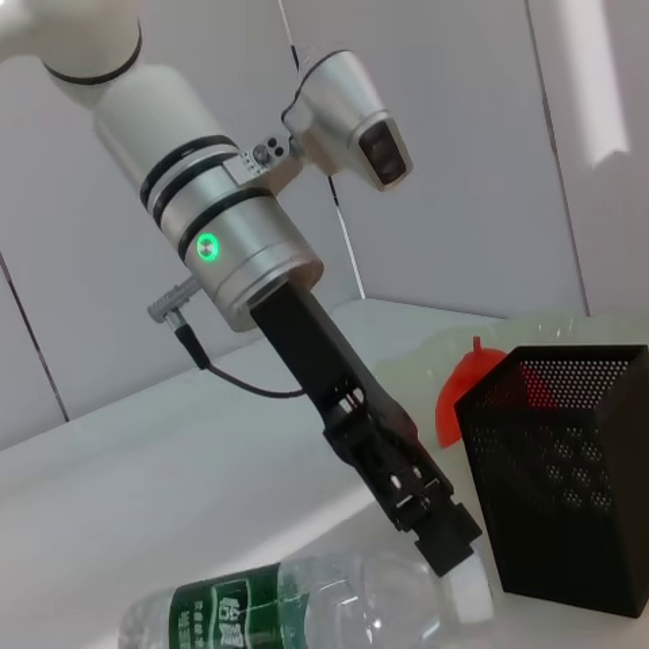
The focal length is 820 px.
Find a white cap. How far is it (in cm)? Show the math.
Location: (465, 584)
Opposite edges: (451, 600), (487, 584)
Size in the image = √((487 - 451)² + (600 - 584)²) = 39 px
Actual size ≈ 1.8 cm
Distance = focal length × actual size / size in the image = 820 × 1.8 / 39 = 37.8 cm
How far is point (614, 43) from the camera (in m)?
0.61
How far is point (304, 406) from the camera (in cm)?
77.2
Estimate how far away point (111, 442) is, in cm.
82.2
